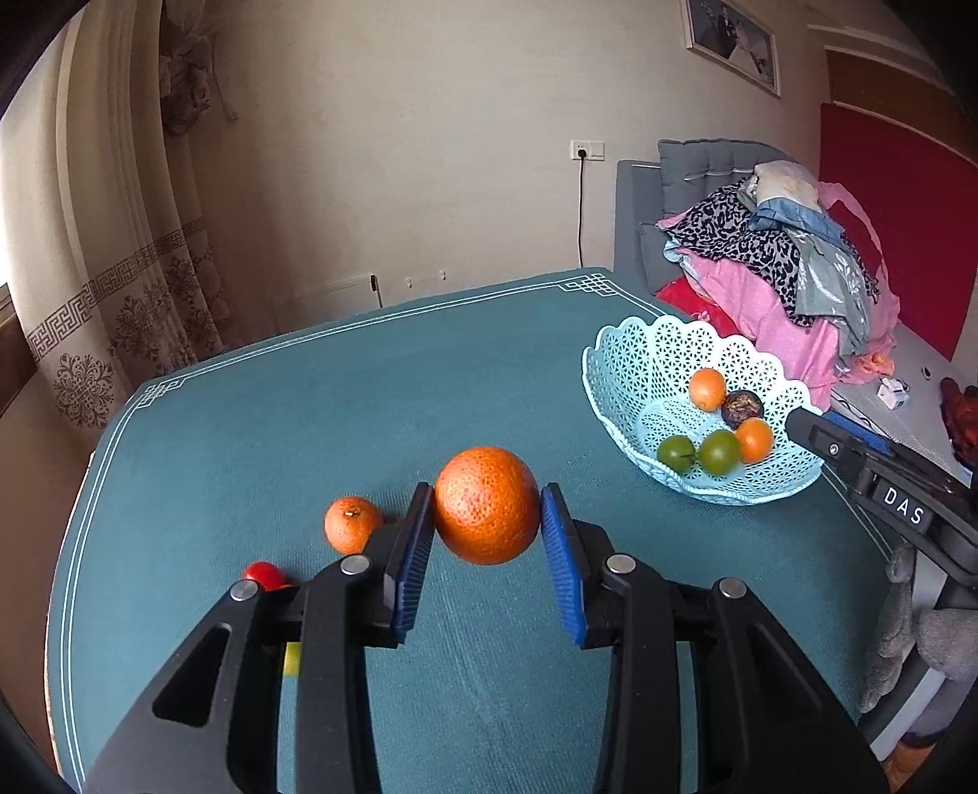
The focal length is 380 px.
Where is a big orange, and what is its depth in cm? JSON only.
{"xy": [487, 497], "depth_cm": 10.7}
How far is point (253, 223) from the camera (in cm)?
105.7
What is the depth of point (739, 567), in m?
0.195
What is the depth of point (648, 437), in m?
0.288
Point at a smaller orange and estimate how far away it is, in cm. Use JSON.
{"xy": [755, 437], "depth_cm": 23.5}
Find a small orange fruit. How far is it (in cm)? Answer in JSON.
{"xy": [351, 519], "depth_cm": 21.3}
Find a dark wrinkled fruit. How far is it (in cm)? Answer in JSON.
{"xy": [741, 404], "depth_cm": 27.3}
